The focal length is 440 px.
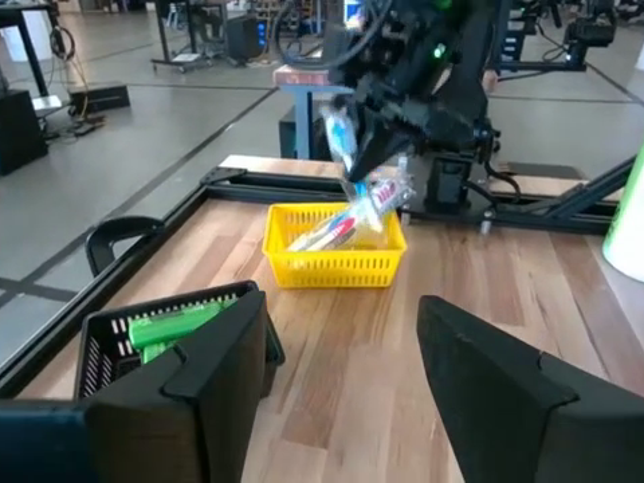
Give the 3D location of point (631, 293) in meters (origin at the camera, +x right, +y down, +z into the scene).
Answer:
(0.338, 0.057, 0.484)

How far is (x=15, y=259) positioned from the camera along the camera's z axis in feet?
6.887

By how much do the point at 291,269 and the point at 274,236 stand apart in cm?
5.9

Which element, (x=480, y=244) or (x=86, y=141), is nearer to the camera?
(x=480, y=244)

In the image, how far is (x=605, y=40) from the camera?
1.286 meters

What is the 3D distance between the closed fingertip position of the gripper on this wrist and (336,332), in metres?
0.333

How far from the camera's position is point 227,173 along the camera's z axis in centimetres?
72.5

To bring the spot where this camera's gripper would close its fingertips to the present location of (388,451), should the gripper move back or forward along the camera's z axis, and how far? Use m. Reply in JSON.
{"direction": "forward", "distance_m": 0.217}

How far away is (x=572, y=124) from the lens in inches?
141.39

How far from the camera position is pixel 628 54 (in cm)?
551.2

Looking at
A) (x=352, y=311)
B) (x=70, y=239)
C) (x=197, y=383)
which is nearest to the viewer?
(x=197, y=383)

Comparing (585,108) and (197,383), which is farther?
(585,108)

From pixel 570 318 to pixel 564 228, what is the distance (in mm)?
184

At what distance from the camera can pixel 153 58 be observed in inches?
222.38

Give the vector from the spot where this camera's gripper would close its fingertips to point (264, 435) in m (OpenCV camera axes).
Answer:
(-0.051, 0.132, 0.228)

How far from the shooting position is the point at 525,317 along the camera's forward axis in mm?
451

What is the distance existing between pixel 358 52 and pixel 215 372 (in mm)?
347

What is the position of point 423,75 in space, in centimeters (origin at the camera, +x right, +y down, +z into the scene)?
(8.6, -14.2, 37.6)

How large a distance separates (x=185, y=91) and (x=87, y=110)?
1146 millimetres

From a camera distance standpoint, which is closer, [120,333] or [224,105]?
[120,333]

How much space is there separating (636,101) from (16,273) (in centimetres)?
507.4

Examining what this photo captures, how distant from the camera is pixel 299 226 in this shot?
1.818 ft

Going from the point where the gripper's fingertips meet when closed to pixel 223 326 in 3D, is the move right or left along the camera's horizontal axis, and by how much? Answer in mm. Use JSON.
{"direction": "left", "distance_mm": 25}

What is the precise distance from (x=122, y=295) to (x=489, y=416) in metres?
0.483

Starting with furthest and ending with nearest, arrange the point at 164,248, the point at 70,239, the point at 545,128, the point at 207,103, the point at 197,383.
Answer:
the point at 207,103 → the point at 545,128 → the point at 70,239 → the point at 164,248 → the point at 197,383

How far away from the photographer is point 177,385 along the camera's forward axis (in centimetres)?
6.1

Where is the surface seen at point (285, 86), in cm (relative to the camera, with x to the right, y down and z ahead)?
(-13.9, -57.5, 161.4)
